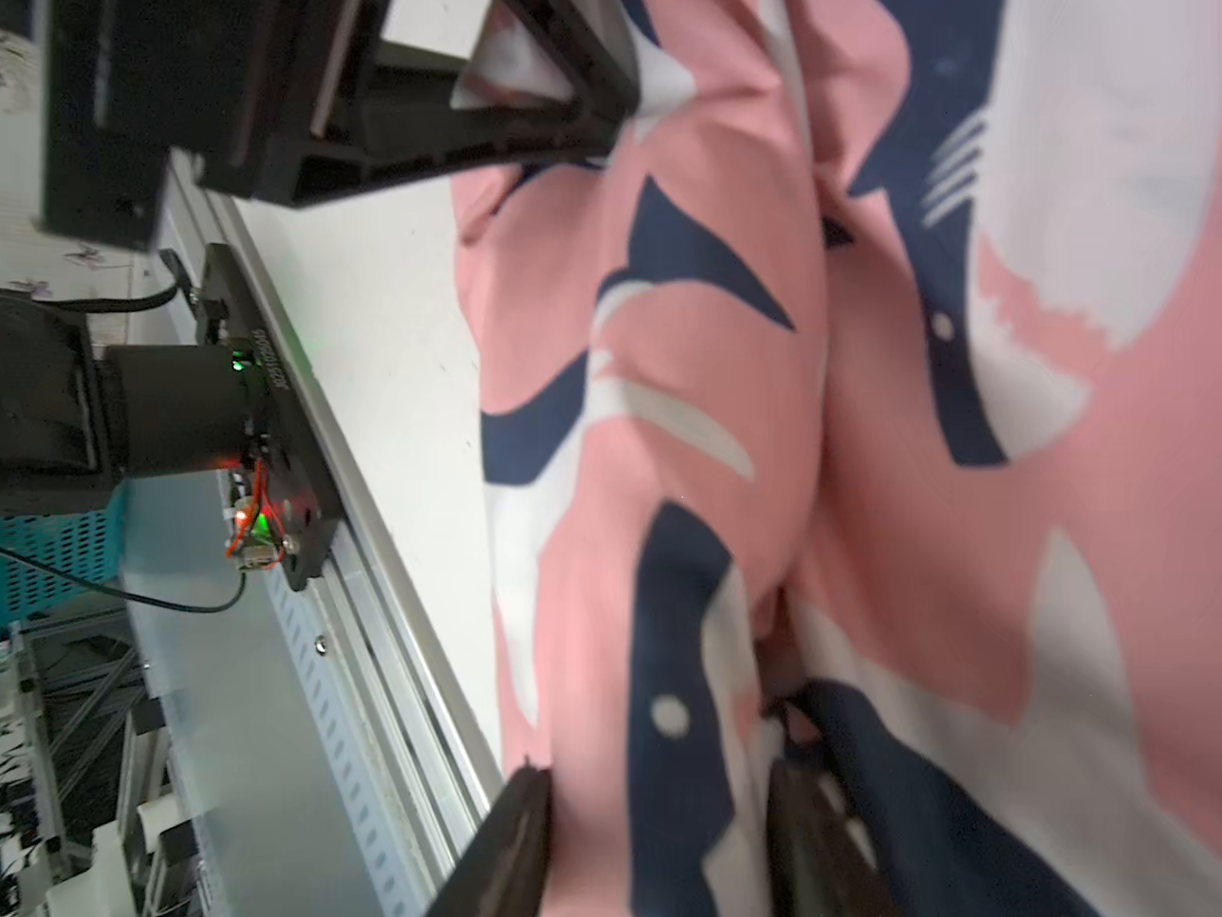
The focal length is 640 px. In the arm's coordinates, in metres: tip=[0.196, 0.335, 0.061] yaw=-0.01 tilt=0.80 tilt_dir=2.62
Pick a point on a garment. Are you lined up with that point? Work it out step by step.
Garment: at (1021, 341)
Going straight down, the gripper lands at: (789, 698)
Error right in the picture ≈ 0.035 m
Error up in the picture ≈ 0.064 m
Picture right, in the arm's axes = (cos(yaw), sin(yaw)) = (cos(-0.01), sin(-0.01)) = (1.000, -0.010)
Picture up, in the arm's axes = (-sin(yaw), cos(yaw)) = (0.010, 1.000)
Move = error right × picture right + error up × picture up = 0.035 × (1.000, -0.010) + 0.064 × (0.010, 1.000) = (0.036, 0.064) m
Target = tip + move = (0.196, 0.335) + (0.036, 0.064) = (0.232, 0.399) m
Distance to move = √(0.036² + 0.064²) = 0.073 m
Lined up (within 0.02 m)? 0.073 ≥ 0.02, so no
